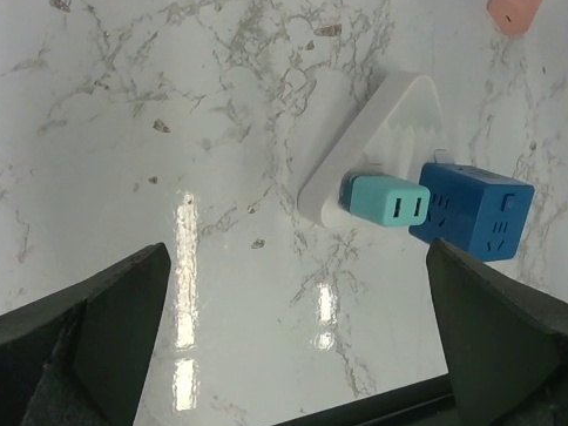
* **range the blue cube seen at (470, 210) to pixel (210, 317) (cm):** 19.2
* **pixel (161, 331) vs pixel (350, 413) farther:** pixel (350, 413)
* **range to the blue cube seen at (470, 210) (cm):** 31.1
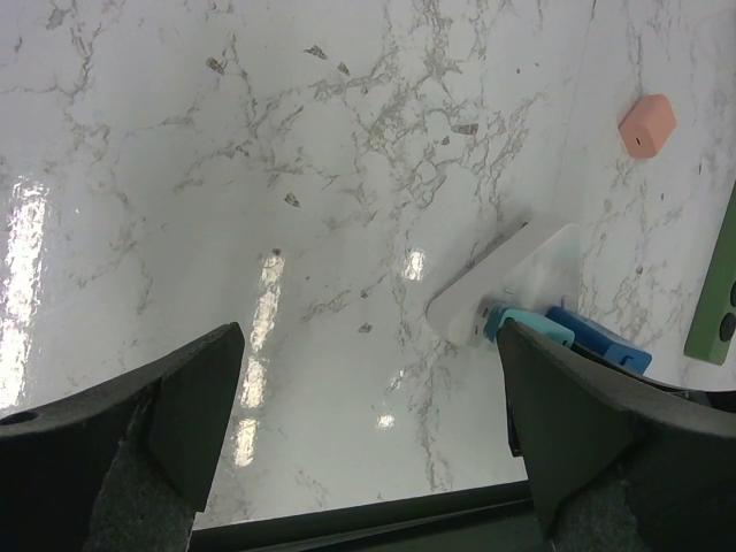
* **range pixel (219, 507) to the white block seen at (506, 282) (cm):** 24.8
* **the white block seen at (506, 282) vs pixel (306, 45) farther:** white block seen at (506, 282)
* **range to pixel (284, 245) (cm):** 28.3
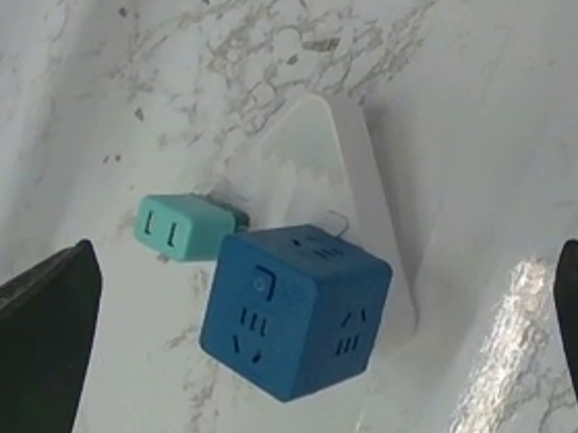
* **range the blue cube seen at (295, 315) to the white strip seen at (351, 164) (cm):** 9.4
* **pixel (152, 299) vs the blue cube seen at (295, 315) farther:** pixel (152, 299)
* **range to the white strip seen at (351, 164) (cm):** 40.8
